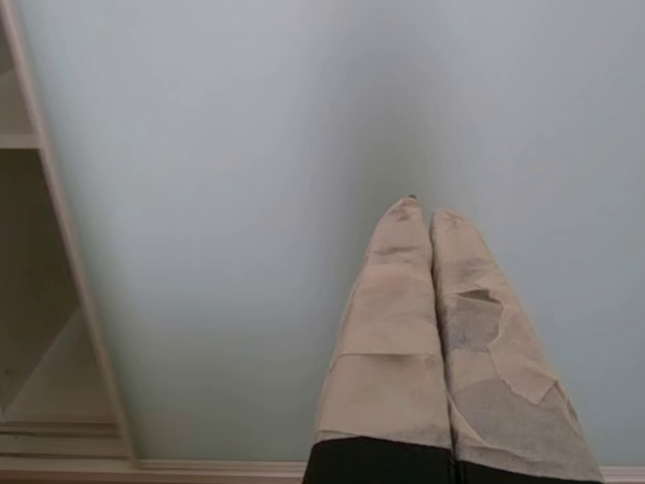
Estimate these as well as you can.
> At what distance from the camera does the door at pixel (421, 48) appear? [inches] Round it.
roughly 24 inches
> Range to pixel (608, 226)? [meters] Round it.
roughly 0.69 meters
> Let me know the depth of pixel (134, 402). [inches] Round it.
roughly 33 inches
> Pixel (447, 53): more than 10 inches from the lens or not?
yep
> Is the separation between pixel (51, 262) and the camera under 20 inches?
nope
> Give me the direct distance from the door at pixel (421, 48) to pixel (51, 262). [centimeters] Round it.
roughly 72 centimeters
